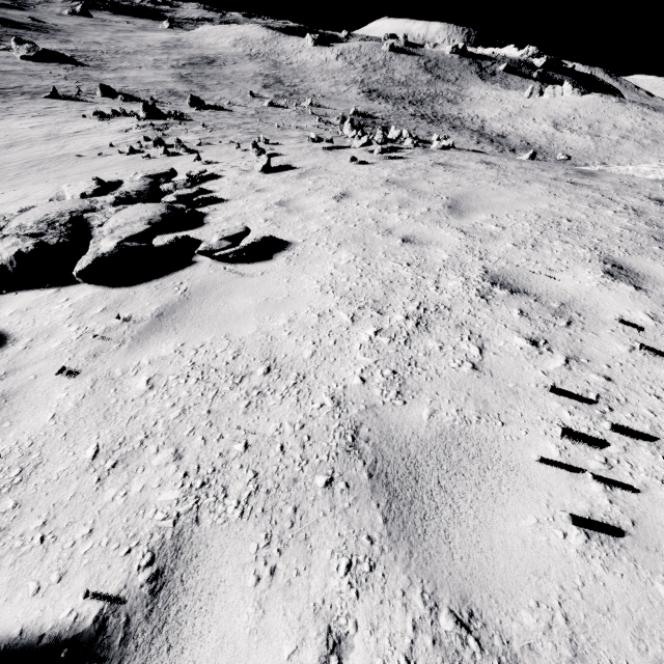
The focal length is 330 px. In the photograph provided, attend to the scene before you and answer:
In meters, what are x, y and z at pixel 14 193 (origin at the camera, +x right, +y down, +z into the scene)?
(-9.81, -4.27, 10.24)

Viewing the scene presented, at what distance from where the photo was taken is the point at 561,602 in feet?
3.97

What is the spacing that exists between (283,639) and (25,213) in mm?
8182

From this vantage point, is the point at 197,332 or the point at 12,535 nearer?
the point at 12,535

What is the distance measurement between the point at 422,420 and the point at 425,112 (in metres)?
70.0

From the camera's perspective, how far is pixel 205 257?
4246 mm

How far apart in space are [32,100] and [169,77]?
29.8 meters

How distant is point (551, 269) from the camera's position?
124 inches

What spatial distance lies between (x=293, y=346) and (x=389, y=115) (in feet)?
193

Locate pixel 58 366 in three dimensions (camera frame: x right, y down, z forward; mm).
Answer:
(-2226, 283, 2703)

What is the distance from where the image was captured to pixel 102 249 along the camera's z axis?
3.93 meters

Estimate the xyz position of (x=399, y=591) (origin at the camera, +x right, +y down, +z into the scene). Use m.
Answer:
(0.26, 1.00, 1.28)

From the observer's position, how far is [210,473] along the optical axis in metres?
1.78

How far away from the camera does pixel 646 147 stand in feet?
149

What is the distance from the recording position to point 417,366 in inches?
89.5

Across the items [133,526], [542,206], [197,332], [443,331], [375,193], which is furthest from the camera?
[375,193]

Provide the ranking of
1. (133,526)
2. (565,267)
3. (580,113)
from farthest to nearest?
(580,113) > (565,267) > (133,526)

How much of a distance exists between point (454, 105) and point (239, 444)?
85357mm

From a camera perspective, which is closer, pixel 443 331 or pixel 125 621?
pixel 125 621

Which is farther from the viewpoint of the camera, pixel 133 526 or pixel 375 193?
pixel 375 193

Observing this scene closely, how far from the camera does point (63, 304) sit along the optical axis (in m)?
3.65

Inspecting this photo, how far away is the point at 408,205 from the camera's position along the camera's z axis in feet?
16.8

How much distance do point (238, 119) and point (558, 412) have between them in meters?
38.1
